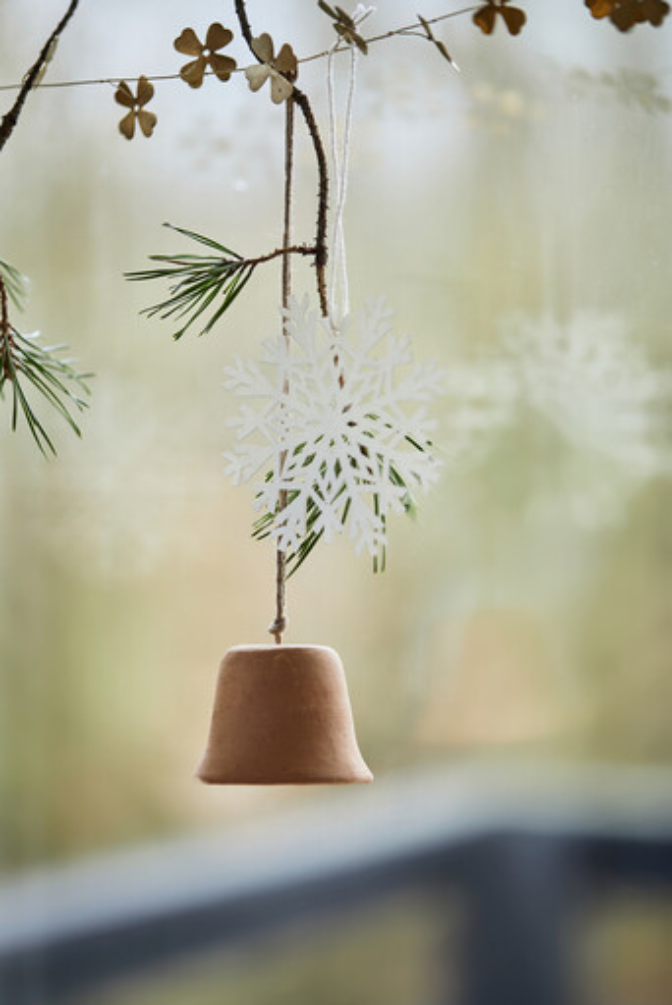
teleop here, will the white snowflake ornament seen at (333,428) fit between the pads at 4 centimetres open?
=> No
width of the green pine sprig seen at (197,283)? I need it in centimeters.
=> The span of the green pine sprig seen at (197,283) from edge to edge is 4.6 centimetres.
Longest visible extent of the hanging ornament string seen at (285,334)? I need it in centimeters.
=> Measured end to end, the hanging ornament string seen at (285,334) is approximately 21.5 centimetres.
